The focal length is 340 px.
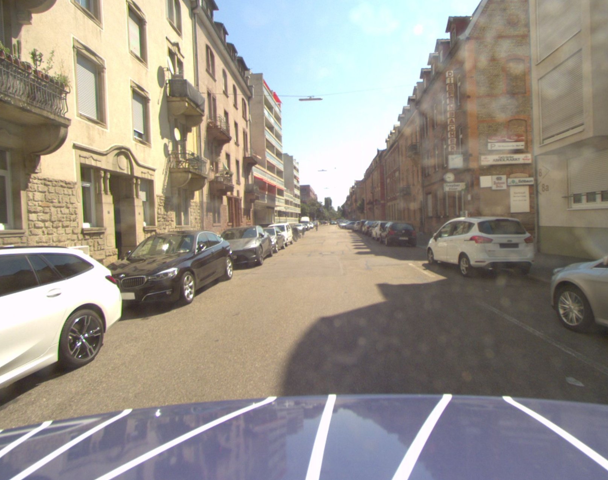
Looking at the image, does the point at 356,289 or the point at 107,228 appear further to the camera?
the point at 107,228

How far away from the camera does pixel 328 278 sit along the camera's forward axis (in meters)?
9.80

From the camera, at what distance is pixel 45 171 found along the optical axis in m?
9.86

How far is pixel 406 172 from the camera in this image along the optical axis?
37777 millimetres

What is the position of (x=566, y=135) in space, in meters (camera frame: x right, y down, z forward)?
(7.88, -3.13, 9.41)

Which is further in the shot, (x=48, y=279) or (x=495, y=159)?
(x=495, y=159)

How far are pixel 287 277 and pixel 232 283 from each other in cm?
159

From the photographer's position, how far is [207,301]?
313 inches

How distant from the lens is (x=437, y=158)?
26.1 m

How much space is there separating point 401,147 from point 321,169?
11766mm

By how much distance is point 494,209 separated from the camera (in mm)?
18774

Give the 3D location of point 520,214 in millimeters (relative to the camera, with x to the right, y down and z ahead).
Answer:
(12626, -1474, 18657)

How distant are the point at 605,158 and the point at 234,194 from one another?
24072 millimetres

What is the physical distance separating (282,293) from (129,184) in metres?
9.42

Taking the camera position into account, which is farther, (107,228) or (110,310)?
(107,228)

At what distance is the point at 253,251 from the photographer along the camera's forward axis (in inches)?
495

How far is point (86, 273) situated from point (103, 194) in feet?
29.3

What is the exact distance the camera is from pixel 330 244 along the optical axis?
73.7ft

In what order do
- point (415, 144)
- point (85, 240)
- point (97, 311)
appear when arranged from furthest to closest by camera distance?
point (415, 144), point (85, 240), point (97, 311)

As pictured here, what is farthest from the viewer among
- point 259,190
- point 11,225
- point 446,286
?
point 259,190

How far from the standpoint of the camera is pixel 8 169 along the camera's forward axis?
897cm

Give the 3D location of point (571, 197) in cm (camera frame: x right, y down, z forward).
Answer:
(889, -140, 1050)

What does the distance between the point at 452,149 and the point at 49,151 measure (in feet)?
60.8
